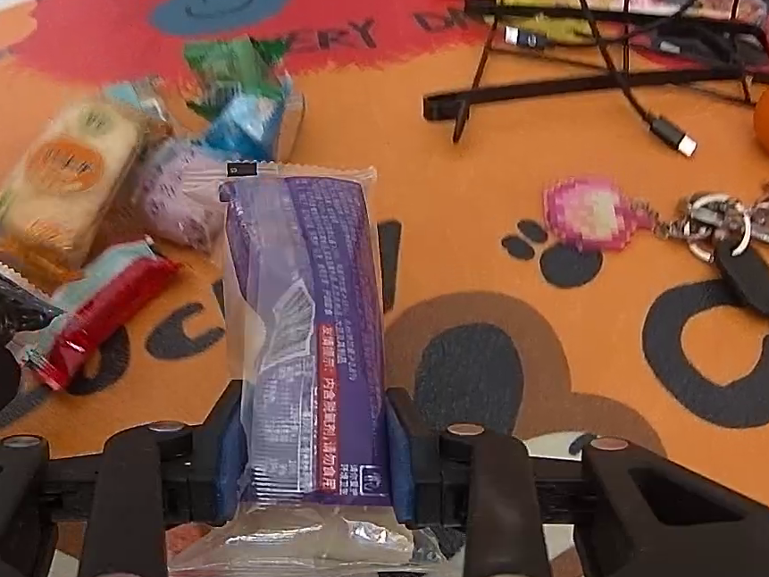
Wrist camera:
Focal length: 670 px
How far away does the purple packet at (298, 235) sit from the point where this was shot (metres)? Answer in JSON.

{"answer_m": 0.140}

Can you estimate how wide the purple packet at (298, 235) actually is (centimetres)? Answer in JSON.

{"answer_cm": 2.9}

